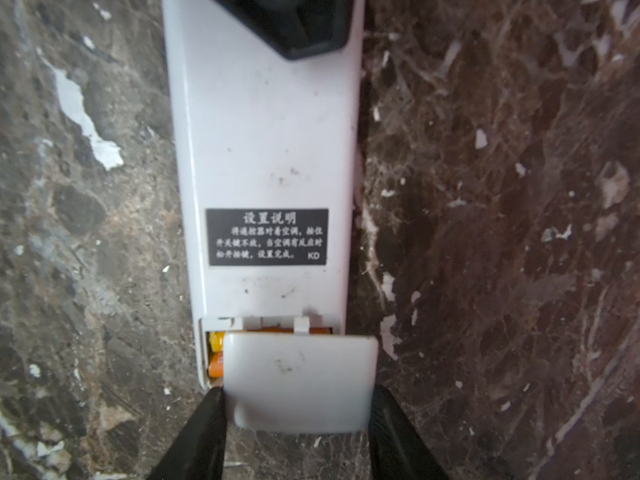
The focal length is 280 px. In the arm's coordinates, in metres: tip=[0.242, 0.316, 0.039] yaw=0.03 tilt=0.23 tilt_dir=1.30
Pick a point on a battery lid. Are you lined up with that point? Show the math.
Battery lid: pixel (299, 381)
Going straight down, the gripper lands at: (291, 403)
Gap right in the image ≈ 0.002 m
Gap up in the image ≈ 0.011 m
Image right, in the arm's axes = (cos(yaw), sin(yaw)) = (cos(0.03), sin(0.03)) = (1.000, 0.030)
Image up, in the arm's axes = (-sin(yaw), cos(yaw)) = (-0.030, 1.000)
Move = gap right * image right + gap up * image up = 0.002 * (1.000, 0.030) + 0.011 * (-0.030, 1.000) = (0.002, 0.011) m
Goal = tip + move = (0.242, 0.316) + (0.002, 0.011) = (0.244, 0.327) m
Distance to move = sqrt(0.002^2 + 0.011^2) = 0.011 m
Lined up (within 0.02 m)? 0.011 < 0.02, so yes
